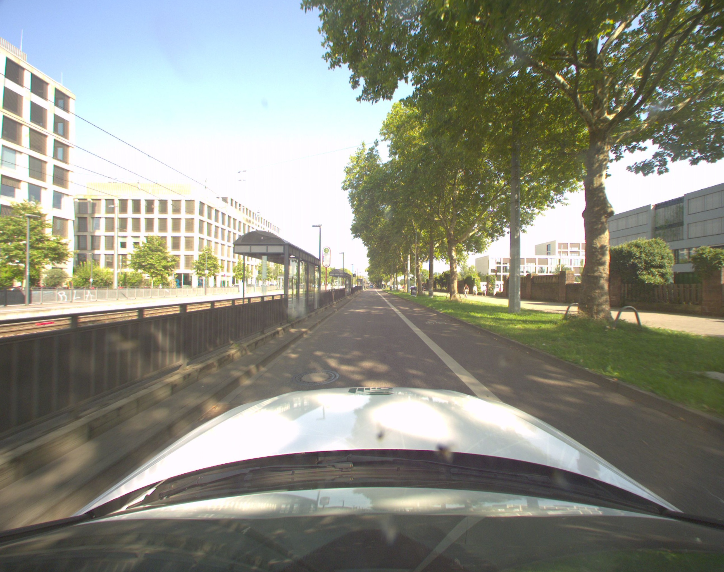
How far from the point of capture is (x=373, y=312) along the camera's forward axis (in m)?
15.6

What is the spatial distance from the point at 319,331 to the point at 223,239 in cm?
6704

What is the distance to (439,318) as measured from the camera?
12312mm

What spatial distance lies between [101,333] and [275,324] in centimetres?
366

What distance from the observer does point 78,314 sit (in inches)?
488

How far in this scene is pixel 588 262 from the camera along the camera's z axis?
8509mm

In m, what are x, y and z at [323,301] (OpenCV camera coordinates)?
(-2.46, 0.92, 15.16)

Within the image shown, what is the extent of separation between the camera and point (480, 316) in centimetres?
1174

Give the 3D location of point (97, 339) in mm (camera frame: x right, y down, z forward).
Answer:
(-5576, 1117, 5593)

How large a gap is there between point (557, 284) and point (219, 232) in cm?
6622

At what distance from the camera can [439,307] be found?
15.6 metres

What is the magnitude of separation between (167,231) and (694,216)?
92154 mm

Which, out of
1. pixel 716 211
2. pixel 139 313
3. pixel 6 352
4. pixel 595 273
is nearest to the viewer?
pixel 6 352

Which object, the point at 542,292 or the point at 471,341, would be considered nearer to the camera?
the point at 471,341

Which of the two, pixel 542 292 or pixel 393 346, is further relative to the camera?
pixel 542 292

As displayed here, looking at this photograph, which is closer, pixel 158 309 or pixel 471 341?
pixel 471 341

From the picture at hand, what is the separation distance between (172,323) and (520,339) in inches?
371

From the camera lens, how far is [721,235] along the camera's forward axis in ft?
126

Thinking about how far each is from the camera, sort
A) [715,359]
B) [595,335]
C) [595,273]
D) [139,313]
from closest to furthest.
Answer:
[715,359] → [595,335] → [595,273] → [139,313]

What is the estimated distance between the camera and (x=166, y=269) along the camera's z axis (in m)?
36.7

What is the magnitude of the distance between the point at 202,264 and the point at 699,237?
3143 inches

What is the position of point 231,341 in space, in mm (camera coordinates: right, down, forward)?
(-2623, 1088, 5254)

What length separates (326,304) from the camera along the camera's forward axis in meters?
16.5
